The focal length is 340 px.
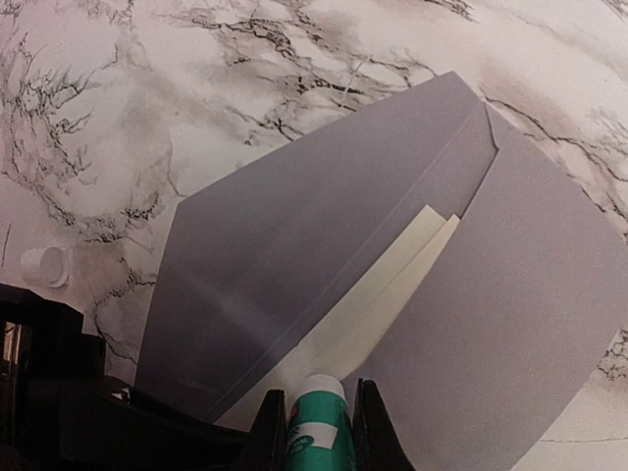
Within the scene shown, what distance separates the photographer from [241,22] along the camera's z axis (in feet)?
0.478

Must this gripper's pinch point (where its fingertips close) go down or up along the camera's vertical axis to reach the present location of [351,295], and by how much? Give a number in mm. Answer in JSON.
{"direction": "up", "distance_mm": 29}

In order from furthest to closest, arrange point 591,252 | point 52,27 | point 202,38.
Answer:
1. point 52,27
2. point 202,38
3. point 591,252

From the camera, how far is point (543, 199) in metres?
0.113

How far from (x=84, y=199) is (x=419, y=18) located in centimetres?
18.7

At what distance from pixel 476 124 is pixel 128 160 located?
0.513 ft

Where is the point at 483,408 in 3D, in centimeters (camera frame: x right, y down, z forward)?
(6.8, 6.7, 10.6)

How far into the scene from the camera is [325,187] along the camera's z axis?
127mm

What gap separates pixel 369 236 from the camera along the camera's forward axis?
122 mm

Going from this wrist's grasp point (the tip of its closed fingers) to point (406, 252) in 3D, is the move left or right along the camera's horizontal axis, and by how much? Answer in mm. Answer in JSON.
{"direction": "right", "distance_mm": 35}

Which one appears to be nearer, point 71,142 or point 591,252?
point 591,252

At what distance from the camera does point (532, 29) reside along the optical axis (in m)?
0.123

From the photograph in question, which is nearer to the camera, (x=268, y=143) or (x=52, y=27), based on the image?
(x=268, y=143)

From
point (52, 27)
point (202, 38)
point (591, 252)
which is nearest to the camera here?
point (591, 252)

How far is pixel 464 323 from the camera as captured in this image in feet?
0.368

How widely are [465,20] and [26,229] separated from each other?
10.34 inches

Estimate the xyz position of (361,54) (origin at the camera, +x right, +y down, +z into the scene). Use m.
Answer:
(0.024, -0.078, 0.133)

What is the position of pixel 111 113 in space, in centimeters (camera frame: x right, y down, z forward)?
(-10.3, -6.3, 15.1)

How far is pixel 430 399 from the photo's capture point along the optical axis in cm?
11.0

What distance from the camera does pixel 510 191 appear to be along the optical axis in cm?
11.6

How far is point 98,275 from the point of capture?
13.8 cm

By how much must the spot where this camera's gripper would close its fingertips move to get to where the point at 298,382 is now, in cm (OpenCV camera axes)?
(-0.4, 0.4, 2.5)

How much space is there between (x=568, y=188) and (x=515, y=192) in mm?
28

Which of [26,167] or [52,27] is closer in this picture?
[26,167]

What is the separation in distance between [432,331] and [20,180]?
0.241m

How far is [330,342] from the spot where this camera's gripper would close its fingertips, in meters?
0.029

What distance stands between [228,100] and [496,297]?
137 millimetres
